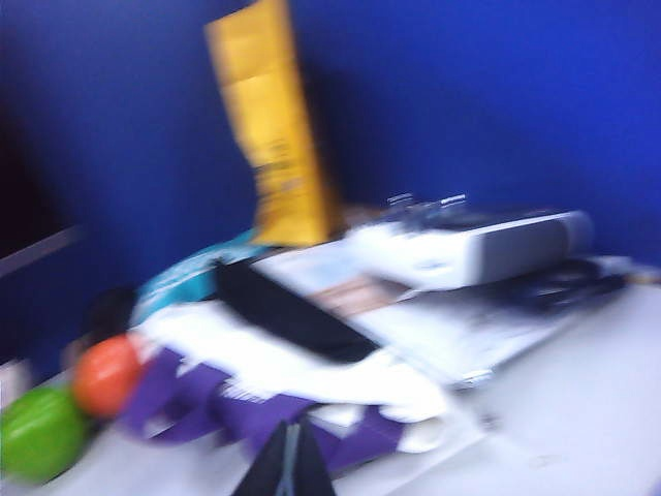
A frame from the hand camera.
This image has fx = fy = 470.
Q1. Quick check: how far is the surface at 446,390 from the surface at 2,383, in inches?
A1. 19.5 in

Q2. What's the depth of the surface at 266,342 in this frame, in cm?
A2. 38.5 cm

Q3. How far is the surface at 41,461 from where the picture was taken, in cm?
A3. 40.6 cm

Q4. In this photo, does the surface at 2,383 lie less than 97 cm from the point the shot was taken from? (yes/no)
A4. Yes

